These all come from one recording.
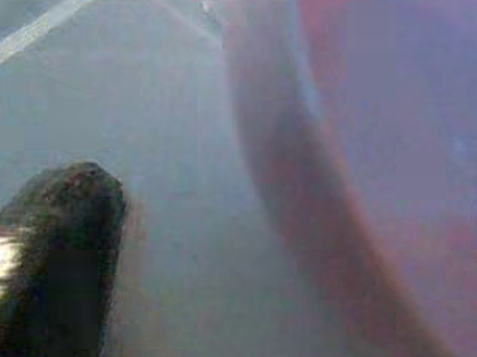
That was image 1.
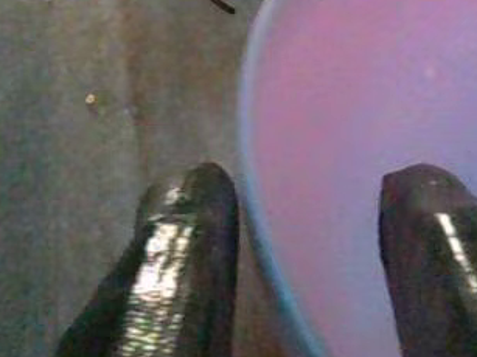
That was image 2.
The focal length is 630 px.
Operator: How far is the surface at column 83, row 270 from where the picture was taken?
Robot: Approximately 128 mm
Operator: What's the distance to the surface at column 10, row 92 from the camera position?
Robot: Approximately 150 mm
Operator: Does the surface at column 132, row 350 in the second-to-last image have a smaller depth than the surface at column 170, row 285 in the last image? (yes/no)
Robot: No
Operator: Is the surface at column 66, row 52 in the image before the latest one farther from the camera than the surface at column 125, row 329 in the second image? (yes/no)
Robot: Yes
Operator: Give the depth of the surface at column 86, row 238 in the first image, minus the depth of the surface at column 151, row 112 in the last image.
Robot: -73 mm
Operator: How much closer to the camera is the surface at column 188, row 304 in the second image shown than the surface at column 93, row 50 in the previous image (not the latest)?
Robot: 53 mm
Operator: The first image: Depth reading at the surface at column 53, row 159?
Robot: Approximately 105 mm
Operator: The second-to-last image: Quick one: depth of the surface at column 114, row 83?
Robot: Approximately 118 mm
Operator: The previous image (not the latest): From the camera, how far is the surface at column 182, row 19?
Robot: Approximately 136 mm
